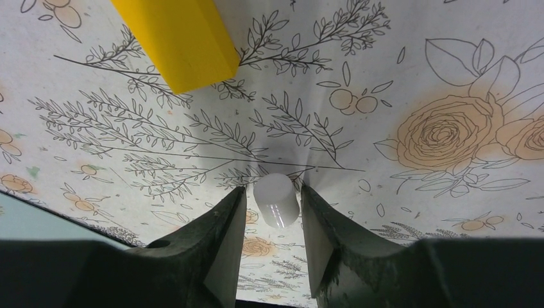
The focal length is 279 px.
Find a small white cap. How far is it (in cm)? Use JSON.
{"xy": [277, 203], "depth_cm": 13.8}
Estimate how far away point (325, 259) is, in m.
0.07
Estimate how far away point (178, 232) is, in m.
0.09
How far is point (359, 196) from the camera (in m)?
0.15
